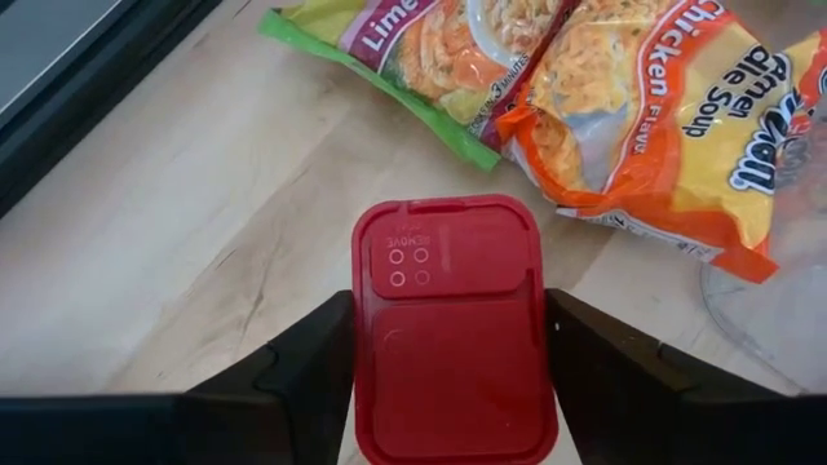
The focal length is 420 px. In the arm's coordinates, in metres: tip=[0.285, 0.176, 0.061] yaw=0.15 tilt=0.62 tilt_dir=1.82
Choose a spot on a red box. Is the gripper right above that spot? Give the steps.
Red box: pixel (451, 328)
Spot straight below the gripper: (454, 309)
Gap right in the image ≈ -0.001 m
Gap up in the image ≈ -0.006 m
Image right, in the arm's axes = (cos(yaw), sin(yaw)) = (cos(0.15), sin(0.15)) = (0.989, 0.149)
Image up, in the arm's axes = (-sin(yaw), cos(yaw)) = (-0.149, 0.989)
Move = gap right × image right + gap up × image up = -0.001 × (0.989, 0.149) + (-0.006) × (-0.149, 0.989) = (0.000, -0.006) m
New position = tip + move = (0.285, 0.176) + (0.000, -0.006) = (0.285, 0.170) m
Length of the move = √(0.000² + (-0.006)²) = 0.006 m
Lined up (within 0.02 m)? 0.006 < 0.02, so yes
